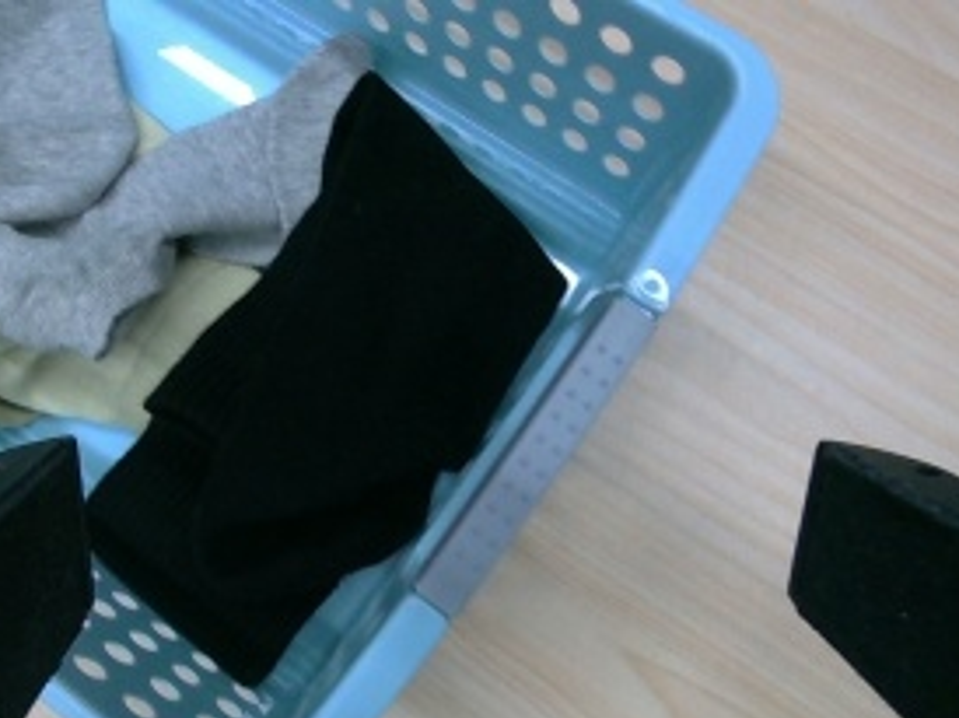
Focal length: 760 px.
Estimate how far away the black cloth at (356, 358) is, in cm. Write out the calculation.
Physical size ~ 15.7 cm
Edge pixels: (179, 627), (474, 180)
Size in the image = sqrt((474 - 179)**2 + (627 - 180)**2) = 536 px
Distance = focal length * physical size / size in the image = 760 * 15.7 / 536 = 22.3 cm
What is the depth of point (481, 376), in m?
0.23
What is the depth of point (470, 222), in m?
0.22
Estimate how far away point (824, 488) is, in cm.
8.8
